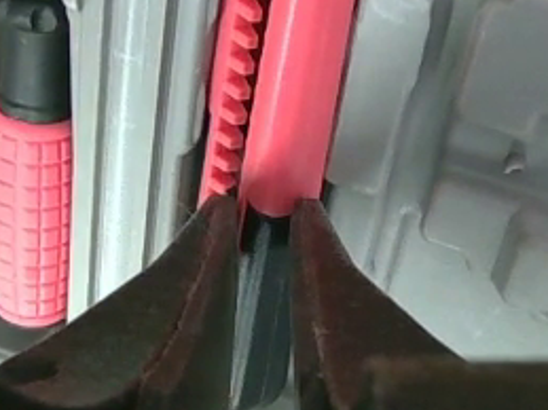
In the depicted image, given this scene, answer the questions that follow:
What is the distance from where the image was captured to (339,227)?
0.535 feet

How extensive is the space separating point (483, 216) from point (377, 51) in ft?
0.123

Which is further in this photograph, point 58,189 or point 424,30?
point 58,189

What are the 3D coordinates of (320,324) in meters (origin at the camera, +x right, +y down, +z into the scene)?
(0.005, 0.013, 0.090)

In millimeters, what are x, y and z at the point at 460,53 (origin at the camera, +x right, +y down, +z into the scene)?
(31, -25, 134)

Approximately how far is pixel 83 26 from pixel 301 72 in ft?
0.139

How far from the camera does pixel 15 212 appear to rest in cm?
17.2

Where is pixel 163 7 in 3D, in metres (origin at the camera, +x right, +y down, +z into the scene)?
(-0.019, -0.034, 0.140)

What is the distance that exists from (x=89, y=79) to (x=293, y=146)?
1.62 inches

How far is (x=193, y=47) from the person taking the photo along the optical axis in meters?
0.142

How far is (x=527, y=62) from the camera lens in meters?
0.131

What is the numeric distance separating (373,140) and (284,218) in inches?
0.83

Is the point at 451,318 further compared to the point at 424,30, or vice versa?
the point at 451,318

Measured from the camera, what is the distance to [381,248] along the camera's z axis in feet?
0.541

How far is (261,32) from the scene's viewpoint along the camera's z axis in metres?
0.139

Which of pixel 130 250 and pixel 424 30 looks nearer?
pixel 424 30

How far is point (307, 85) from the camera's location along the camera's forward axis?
0.136m

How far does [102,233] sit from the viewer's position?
171mm

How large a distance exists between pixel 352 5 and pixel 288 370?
8.3cm

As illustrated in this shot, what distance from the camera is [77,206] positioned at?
0.555ft
